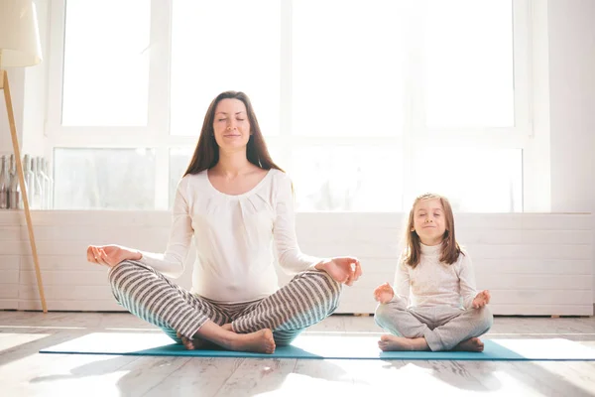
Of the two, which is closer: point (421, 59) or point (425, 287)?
point (425, 287)

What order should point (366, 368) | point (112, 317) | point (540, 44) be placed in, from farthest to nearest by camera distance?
point (540, 44) → point (112, 317) → point (366, 368)

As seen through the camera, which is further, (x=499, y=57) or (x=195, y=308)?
(x=499, y=57)

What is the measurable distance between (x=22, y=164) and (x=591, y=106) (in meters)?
3.24

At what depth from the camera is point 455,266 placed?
2244 mm

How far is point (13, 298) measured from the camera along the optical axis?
347 centimetres

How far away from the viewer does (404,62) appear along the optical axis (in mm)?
4047

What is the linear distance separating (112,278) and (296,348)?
63 cm

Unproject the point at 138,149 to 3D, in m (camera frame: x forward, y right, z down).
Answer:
(4.05, -0.99, -0.31)

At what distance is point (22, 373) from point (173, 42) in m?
2.78

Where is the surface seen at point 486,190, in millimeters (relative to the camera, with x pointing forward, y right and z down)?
(3998, 1159, -52)

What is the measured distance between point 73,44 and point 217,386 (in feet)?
10.5

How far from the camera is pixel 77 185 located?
405 cm

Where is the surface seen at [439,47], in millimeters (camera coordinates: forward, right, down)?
(4062, 887, -943)

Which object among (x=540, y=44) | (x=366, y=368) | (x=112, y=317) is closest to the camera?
(x=366, y=368)

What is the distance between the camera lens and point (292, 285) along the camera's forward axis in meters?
1.99

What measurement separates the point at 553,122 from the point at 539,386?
2488 millimetres

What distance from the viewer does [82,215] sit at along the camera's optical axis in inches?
137

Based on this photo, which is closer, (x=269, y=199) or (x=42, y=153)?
(x=269, y=199)

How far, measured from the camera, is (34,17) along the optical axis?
3.40m

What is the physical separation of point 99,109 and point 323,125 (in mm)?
1405

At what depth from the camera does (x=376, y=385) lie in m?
1.57

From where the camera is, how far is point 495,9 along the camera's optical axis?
13.3 feet
